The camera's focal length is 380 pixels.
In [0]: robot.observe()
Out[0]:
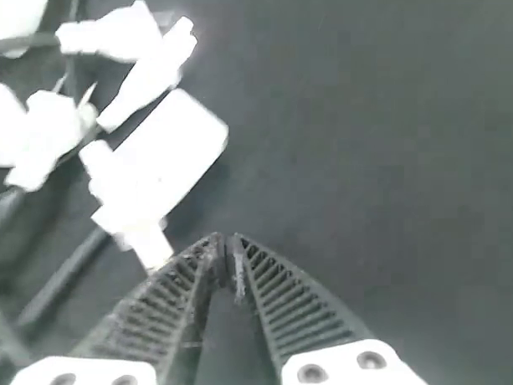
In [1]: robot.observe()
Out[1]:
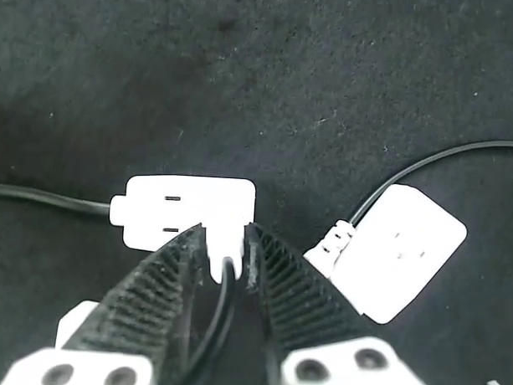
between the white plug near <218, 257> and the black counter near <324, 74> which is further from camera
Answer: The black counter
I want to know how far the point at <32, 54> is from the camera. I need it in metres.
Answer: 0.155 meters
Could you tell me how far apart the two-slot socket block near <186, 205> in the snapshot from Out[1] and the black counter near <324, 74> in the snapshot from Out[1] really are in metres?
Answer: 0.077 meters
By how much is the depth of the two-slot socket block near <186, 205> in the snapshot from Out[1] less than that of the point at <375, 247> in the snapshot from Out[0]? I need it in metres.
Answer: 0.032 meters
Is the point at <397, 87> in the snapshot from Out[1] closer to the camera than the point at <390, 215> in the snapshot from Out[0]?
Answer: Yes
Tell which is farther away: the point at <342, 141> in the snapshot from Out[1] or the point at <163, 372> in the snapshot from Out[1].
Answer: The point at <342, 141> in the snapshot from Out[1]
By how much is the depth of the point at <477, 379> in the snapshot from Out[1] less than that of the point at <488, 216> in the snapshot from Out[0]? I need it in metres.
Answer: 0.029 meters
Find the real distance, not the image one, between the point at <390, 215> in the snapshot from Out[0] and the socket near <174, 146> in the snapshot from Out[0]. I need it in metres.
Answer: 0.106 meters
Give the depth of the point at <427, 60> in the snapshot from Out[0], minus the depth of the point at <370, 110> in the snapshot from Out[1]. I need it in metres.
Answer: 0.053 meters
